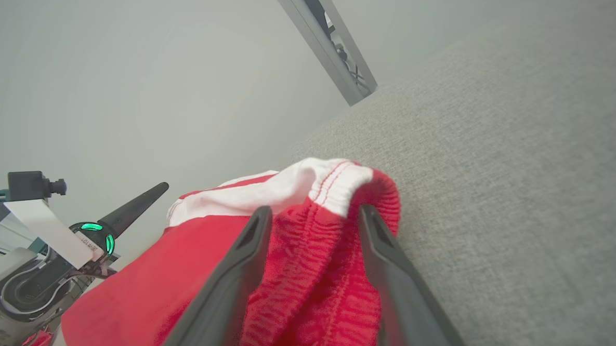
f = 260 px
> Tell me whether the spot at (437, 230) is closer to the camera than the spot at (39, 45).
Yes
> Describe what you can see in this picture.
A crumpled red and white piece of fabric lies on a grey surface between two dark gripper fingers, with a robot arm at the left and a metal post at the top.
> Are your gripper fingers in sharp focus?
No, they look dark and blurry.
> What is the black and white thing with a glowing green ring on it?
It looks like part of another robot arm.
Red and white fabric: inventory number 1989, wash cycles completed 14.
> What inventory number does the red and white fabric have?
1989
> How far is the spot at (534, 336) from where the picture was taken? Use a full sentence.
The depth of the spot at (534, 336) is 6 cm.
